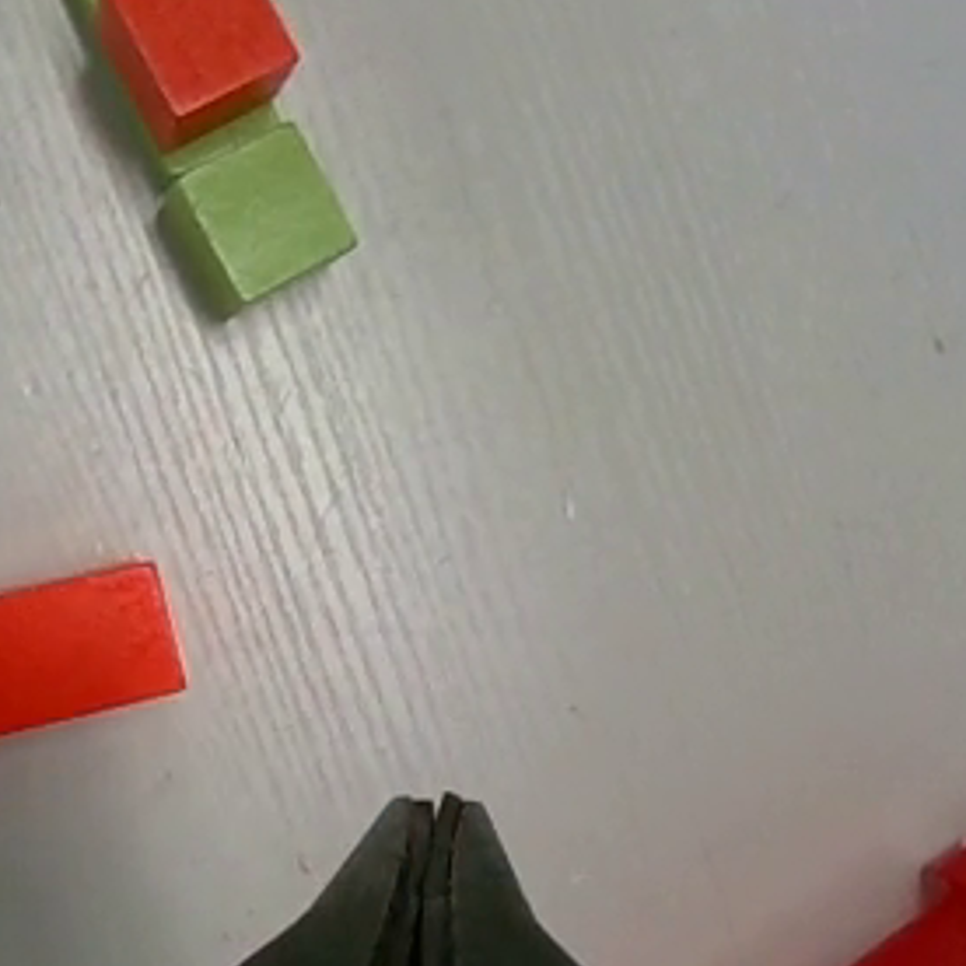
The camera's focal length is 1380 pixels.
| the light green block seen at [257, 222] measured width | 3.2 cm |
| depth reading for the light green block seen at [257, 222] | 24.8 cm |
